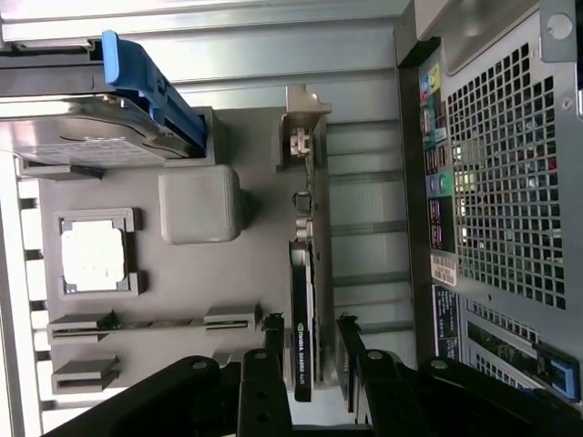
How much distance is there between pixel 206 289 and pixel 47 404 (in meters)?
0.16

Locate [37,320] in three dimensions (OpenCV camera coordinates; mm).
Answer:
(-199, 76, 279)

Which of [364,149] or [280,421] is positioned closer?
[280,421]

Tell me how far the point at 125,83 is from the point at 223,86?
17.0 centimetres

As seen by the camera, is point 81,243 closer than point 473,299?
No

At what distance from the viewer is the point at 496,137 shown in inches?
7.02

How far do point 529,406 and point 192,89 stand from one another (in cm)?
27.4

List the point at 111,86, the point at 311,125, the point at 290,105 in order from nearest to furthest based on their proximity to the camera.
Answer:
the point at 111,86 < the point at 290,105 < the point at 311,125

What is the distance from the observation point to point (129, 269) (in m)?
0.26

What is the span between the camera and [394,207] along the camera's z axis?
0.28 meters

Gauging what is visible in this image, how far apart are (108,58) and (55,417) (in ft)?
0.98

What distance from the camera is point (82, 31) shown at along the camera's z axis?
0.27 metres

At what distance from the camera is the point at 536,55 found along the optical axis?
143 mm

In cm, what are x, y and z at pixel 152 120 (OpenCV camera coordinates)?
(-5.7, -4.3, 14.8)

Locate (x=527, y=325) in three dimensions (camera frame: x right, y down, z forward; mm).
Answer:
(108, 47, 162)

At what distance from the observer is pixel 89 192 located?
267 millimetres

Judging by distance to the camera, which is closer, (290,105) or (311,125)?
(290,105)

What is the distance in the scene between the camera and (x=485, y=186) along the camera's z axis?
19.1cm

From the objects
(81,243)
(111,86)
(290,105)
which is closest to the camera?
(111,86)

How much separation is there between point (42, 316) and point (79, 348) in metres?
0.04

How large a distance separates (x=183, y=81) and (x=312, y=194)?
0.15 metres

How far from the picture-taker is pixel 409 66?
0.26 metres

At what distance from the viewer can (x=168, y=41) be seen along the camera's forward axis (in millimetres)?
273
